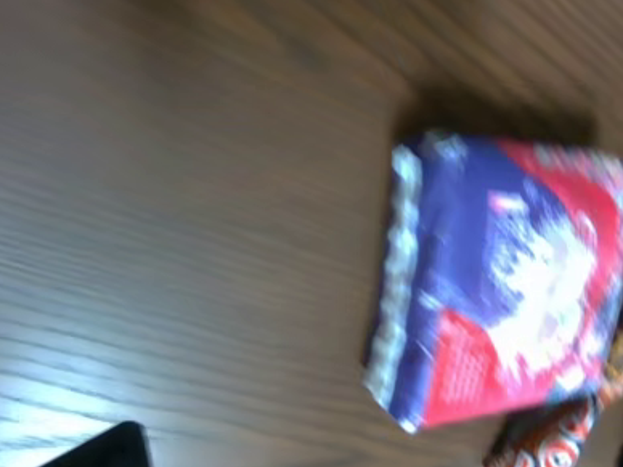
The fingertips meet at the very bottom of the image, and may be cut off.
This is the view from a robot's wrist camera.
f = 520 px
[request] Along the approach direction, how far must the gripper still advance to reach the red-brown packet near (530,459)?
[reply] 0.165 m
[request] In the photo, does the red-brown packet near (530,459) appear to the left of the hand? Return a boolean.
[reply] False
